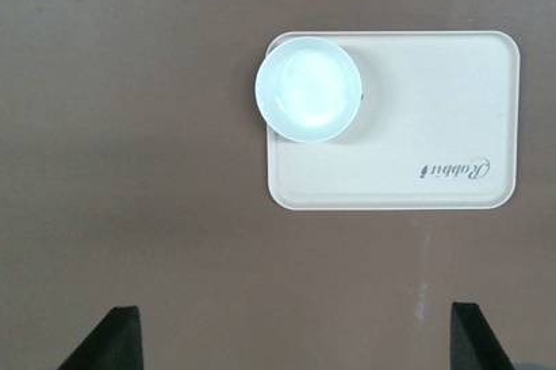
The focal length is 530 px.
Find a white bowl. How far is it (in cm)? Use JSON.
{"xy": [307, 83], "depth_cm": 62.4}
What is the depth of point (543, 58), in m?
0.64
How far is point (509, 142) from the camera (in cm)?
65.0
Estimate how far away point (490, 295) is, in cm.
67.5
